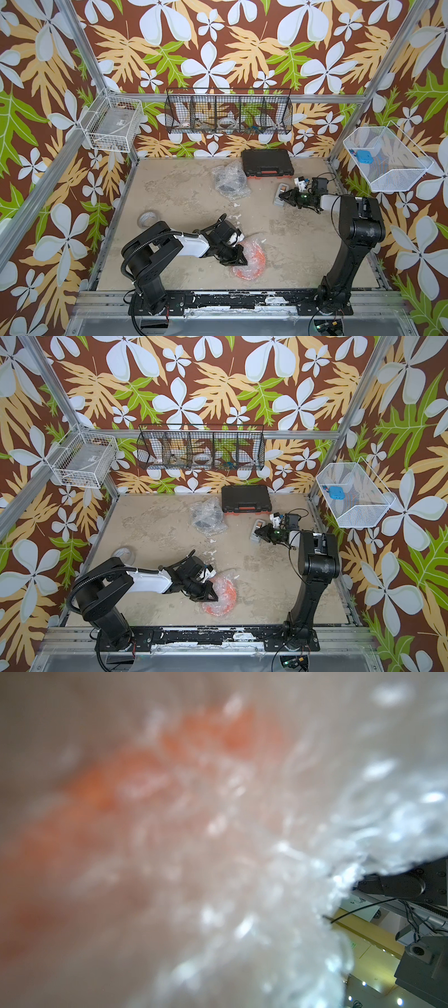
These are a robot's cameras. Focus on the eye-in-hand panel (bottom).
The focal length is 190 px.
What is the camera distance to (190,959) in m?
0.04

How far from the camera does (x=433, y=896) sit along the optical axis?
10.19 inches

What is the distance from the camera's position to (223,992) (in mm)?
50

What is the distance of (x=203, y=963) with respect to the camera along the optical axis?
4.6cm

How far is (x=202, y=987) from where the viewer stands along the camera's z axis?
4.7 cm

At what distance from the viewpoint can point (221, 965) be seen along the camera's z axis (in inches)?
1.97

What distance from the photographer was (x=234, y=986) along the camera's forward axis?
66 mm

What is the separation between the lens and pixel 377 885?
286 mm

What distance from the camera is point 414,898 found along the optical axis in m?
0.27
